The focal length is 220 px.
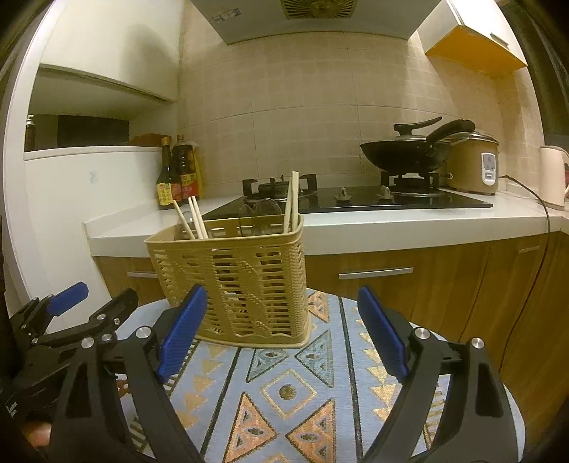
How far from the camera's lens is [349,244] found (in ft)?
1.11

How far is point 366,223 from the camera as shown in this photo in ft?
1.07

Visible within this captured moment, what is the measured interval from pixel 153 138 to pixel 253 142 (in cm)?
43.2

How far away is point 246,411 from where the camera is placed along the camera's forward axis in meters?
0.15

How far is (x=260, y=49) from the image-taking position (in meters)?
0.73

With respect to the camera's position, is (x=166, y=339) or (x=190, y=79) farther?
(x=190, y=79)

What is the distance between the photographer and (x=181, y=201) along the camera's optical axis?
0.75m

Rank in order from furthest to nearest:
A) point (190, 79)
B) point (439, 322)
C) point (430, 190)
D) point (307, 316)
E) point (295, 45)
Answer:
point (190, 79)
point (295, 45)
point (430, 190)
point (439, 322)
point (307, 316)

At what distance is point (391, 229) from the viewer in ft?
1.06

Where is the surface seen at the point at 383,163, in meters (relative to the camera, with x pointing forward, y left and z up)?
(0.582, -0.295, 0.204)

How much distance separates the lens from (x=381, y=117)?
30.55 inches

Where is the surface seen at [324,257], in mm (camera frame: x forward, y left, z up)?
(359, -66, -41)

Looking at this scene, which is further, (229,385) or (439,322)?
(439,322)

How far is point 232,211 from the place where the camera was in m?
0.50

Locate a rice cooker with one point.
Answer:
(473, 164)

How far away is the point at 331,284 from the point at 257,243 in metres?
0.23

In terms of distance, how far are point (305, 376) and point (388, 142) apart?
55.3cm

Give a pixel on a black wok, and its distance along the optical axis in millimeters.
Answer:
(405,151), 487 millimeters

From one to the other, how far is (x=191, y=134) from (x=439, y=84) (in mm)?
1225
